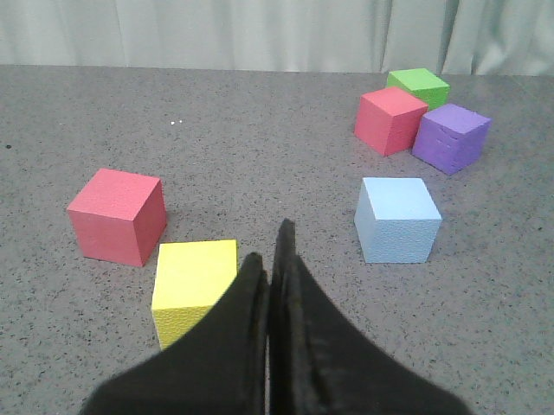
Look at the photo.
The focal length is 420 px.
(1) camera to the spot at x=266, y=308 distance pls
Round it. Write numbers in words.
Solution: Ten centimetres.
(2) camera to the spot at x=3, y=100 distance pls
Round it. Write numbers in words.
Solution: Sixty-three centimetres.
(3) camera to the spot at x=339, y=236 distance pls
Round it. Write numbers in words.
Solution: Forty-four centimetres.
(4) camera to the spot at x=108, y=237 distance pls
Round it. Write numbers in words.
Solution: Thirty-eight centimetres.
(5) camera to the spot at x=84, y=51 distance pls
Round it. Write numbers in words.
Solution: Seventy-two centimetres.
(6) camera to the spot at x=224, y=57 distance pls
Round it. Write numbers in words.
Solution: Seventy-three centimetres.
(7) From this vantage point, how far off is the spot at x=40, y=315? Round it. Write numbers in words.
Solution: Thirty-five centimetres.
